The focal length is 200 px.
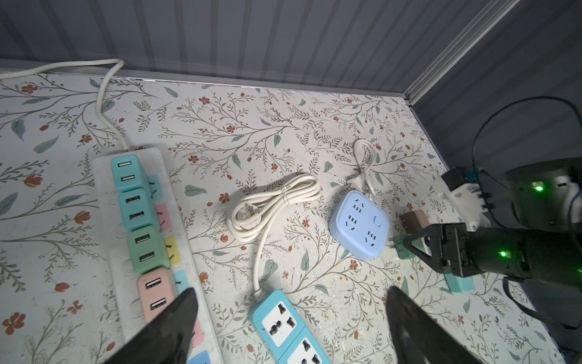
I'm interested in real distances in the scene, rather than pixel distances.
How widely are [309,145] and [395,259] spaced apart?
268 mm

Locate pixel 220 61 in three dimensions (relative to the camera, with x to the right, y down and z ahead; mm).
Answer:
(-151, -241, 437)

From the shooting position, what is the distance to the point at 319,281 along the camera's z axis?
1.057ft

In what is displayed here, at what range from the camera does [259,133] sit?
40.9 cm

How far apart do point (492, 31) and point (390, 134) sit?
0.351m

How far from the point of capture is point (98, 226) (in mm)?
259

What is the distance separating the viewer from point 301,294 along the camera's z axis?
1.002 feet

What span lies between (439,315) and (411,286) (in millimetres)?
65

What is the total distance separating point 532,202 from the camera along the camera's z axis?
0.217m

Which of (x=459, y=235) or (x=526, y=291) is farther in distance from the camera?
(x=526, y=291)

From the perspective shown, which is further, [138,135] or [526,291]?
[526,291]

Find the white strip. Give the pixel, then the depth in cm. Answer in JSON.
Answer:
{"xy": [184, 249], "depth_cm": 25.3}

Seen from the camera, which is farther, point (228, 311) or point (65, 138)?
point (65, 138)

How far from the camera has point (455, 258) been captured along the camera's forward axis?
0.922ft

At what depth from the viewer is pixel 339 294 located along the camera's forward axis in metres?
0.323

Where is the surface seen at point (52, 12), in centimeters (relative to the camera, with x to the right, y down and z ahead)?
(-35.1, -23.3, 30.0)

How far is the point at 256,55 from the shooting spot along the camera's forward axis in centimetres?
44.9

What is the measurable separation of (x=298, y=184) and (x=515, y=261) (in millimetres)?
297
